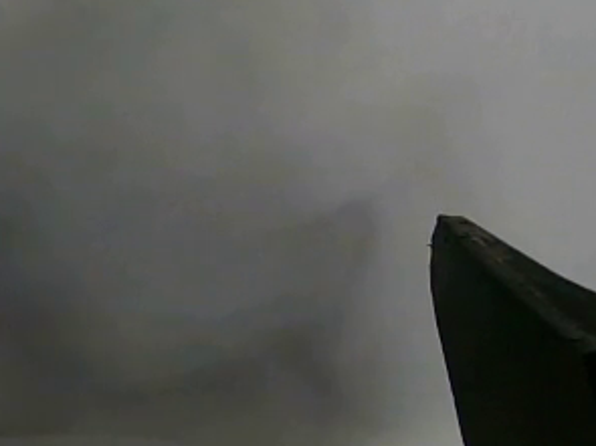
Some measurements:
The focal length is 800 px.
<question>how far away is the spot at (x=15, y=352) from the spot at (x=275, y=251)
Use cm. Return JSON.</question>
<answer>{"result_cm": 6}</answer>
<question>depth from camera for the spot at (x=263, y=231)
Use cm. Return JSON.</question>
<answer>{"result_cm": 17}</answer>
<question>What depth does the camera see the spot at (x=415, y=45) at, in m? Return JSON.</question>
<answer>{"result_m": 0.16}</answer>
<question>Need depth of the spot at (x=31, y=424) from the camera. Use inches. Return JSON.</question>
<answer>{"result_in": 6}</answer>
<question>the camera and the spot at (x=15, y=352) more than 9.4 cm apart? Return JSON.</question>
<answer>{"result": true}</answer>
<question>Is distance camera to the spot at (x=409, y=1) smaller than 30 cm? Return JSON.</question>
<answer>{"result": true}</answer>
